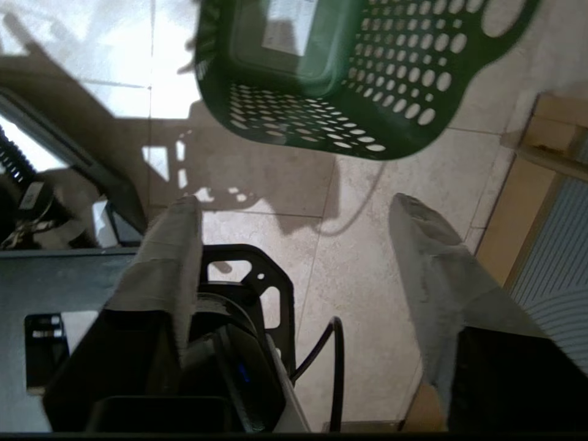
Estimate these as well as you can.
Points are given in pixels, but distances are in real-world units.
The direct distance between the spot at pixel (256, 162) and the spot at pixel (286, 23) works out to 23.3 cm.
A string stretched from the spot at pixel (577, 55) to the spot at pixel (214, 172) would measure 69.7 cm.
Looking through the camera, the spot at pixel (214, 172) is about 70.5 cm away.
